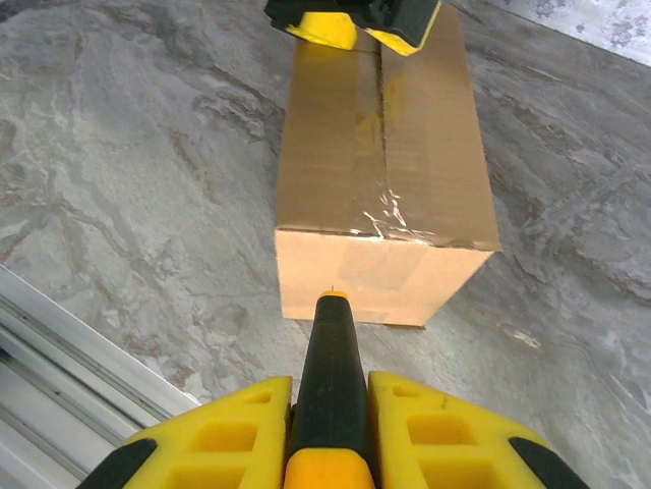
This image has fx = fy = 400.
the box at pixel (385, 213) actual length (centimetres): 23
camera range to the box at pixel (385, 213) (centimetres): 23
